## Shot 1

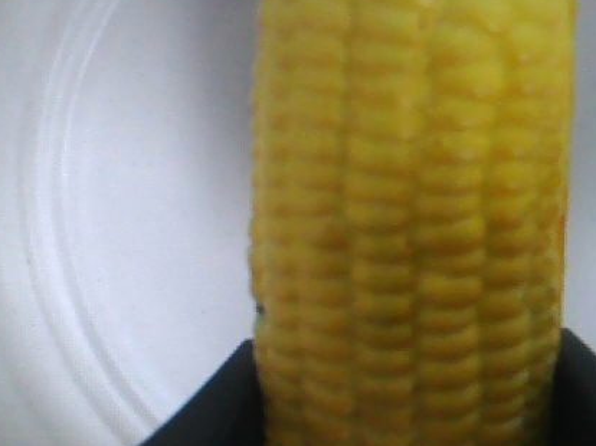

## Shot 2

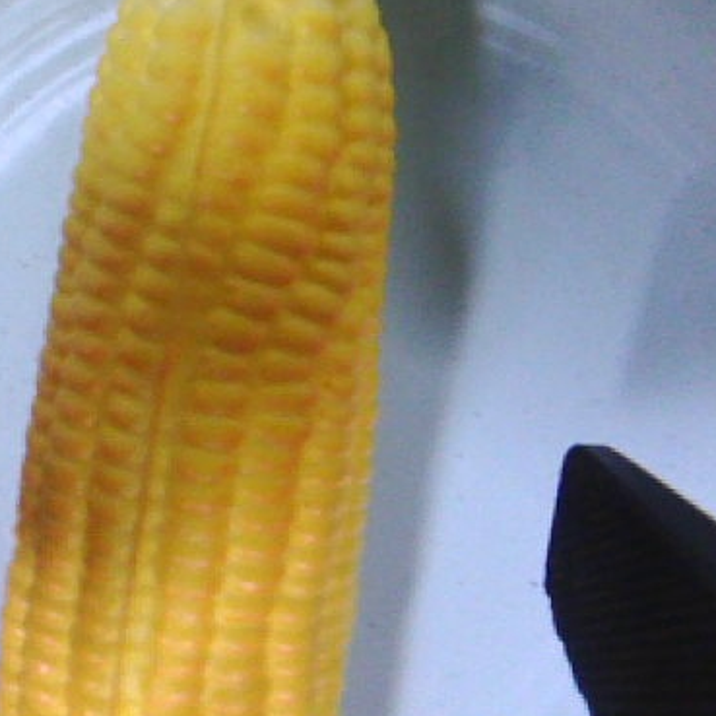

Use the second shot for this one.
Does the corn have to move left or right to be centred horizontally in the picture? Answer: Right
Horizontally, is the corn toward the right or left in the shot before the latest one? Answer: Right
